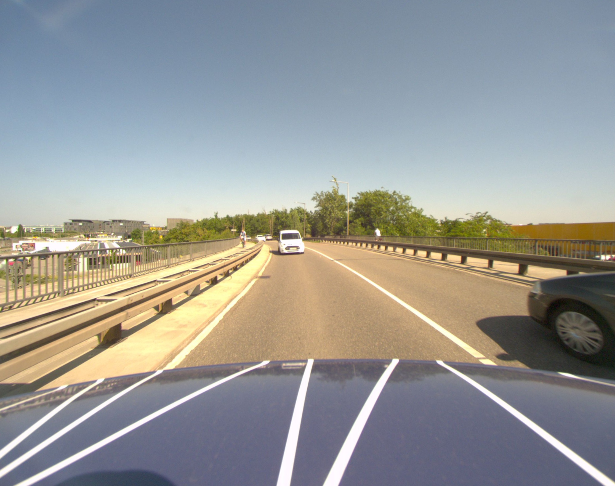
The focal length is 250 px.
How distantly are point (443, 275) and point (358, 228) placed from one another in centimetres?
2663

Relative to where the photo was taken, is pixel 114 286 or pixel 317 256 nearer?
pixel 114 286

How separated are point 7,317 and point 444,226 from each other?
46375 mm

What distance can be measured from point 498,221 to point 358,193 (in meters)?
23.5

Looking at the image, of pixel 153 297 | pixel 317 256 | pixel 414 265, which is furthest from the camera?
pixel 317 256

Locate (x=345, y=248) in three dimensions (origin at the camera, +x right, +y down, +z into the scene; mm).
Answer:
(3619, 508, 23299)

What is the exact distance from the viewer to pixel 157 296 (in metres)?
3.94

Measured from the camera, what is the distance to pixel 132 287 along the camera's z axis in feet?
24.1

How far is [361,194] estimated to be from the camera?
4633 centimetres

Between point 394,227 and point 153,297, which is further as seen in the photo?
point 394,227

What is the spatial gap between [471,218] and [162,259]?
5157 centimetres

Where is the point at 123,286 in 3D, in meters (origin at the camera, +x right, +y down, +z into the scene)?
(-5.44, 1.26, 7.60)

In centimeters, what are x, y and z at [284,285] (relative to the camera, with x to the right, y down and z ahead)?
(-72, 137, 823)

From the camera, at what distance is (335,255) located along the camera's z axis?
57.2 ft

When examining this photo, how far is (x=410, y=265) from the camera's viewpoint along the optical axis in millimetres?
11708

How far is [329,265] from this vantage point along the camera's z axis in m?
12.7

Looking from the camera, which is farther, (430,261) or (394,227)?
(394,227)

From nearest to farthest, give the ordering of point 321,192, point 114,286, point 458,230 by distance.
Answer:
point 114,286 → point 458,230 → point 321,192

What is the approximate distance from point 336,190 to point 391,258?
29728mm

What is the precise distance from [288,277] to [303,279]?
2.98 ft

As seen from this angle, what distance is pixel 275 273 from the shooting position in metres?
10.7

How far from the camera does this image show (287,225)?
6684 centimetres

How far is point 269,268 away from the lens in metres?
12.2
